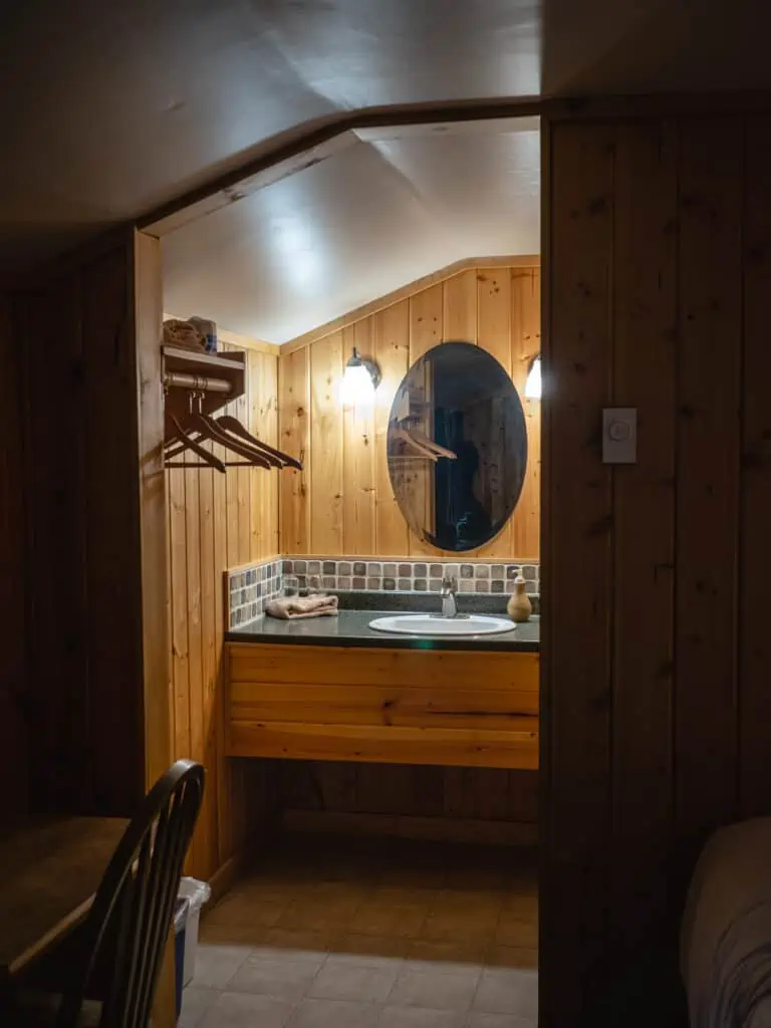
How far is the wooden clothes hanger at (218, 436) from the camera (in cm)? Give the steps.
Edges: (168, 437), (278, 463)
Real size ≈ 30.7 cm
Size in pixels = √((278 − 168)² + (463 − 437)²) = 113 px
Focal length ≈ 1130 px
Distance from the camera = focal length × real size ÷ size in pixels = 1130 × 30.7 ÷ 113 = 307.0 cm
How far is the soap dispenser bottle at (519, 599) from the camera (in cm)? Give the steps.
Edges: (519, 567), (519, 623)
Real size ≈ 19.7 cm
Size in pixels = 623 − 567 = 56 px
Distance from the camera = focal length × real size ÷ size in pixels = 1130 × 19.7 ÷ 56 = 397.5 cm
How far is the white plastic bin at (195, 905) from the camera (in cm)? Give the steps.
Edges: (202, 881), (184, 987)
Real size ≈ 28.6 cm
Size in pixels = √((202 − 184)² + (987 − 881)²) = 108 px
Distance from the camera = focal length × real size ÷ size in pixels = 1130 × 28.6 ÷ 108 = 299.2 cm
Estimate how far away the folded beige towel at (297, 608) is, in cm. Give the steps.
Edges: (264, 610), (338, 603)
Real size ≈ 27.0 cm
Size in pixels = √((338 − 264)² + (610 − 603)²) = 74 px
Distance from the camera = focal length × real size ÷ size in pixels = 1130 × 27.0 ÷ 74 = 412.3 cm
